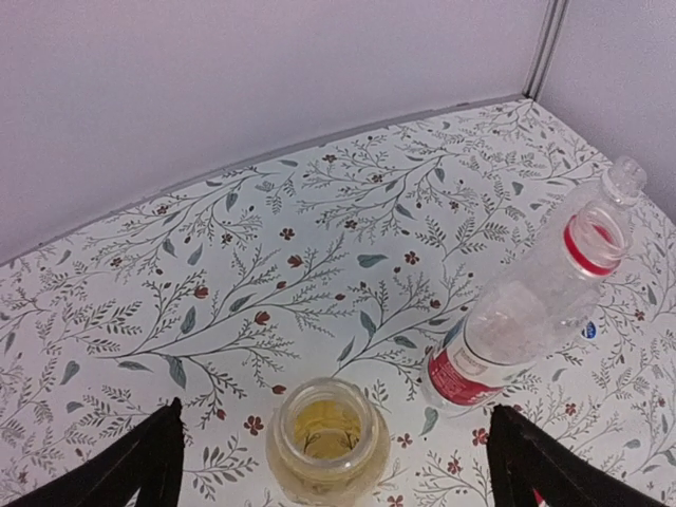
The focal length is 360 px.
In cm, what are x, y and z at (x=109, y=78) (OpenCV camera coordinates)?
(-25.8, -19.5, 32.6)

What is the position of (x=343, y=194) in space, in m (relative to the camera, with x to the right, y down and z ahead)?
(0.012, -0.068, 0.449)

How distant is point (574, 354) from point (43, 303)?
2.015 feet

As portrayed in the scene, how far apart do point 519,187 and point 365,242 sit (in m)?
0.254

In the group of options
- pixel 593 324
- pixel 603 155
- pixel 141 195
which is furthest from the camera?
pixel 603 155

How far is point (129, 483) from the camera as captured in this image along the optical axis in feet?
0.202

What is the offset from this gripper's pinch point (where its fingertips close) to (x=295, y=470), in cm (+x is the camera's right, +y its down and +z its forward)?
(-1.5, 2.9, 2.0)

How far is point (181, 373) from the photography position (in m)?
0.305

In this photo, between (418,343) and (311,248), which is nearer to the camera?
(418,343)

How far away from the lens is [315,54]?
1.429 ft

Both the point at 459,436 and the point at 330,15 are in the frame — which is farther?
the point at 330,15

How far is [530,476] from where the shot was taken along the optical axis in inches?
2.60

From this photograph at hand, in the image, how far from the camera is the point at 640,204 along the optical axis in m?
0.463

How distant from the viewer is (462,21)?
0.489 m

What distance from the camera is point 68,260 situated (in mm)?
381

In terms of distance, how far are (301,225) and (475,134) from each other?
1.122 feet

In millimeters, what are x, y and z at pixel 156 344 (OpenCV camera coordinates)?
(-177, 96, 321)

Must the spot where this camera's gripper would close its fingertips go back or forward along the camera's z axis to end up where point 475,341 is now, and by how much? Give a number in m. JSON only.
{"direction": "forward", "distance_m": 0.096}

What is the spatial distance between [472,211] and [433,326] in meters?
0.176

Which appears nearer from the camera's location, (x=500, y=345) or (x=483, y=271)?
(x=500, y=345)

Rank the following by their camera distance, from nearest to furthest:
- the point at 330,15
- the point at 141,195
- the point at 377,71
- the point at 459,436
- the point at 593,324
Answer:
the point at 459,436 → the point at 593,324 → the point at 330,15 → the point at 141,195 → the point at 377,71

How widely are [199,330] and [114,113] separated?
27.9cm

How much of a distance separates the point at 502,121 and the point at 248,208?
1.545ft

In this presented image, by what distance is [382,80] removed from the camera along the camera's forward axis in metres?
0.519

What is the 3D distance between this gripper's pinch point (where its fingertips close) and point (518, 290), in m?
0.123

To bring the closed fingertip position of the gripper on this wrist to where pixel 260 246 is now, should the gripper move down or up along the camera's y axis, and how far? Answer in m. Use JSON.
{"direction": "up", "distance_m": 0.054}

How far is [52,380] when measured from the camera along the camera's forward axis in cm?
28.5
